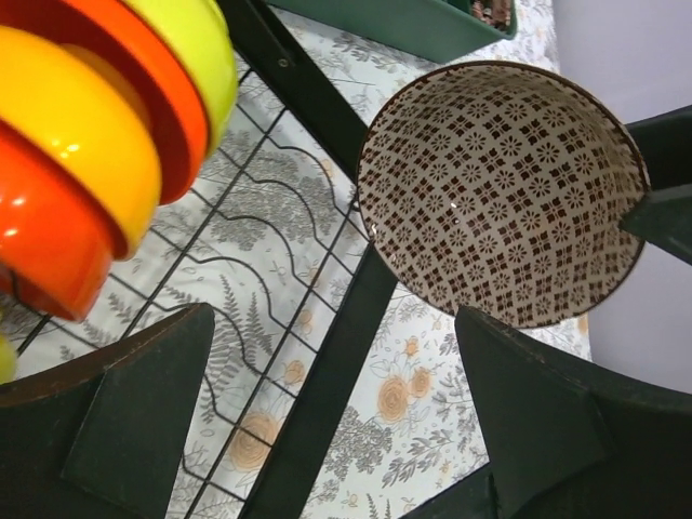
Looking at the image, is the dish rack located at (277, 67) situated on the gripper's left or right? Left
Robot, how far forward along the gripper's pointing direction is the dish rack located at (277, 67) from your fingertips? 20.9 centimetres
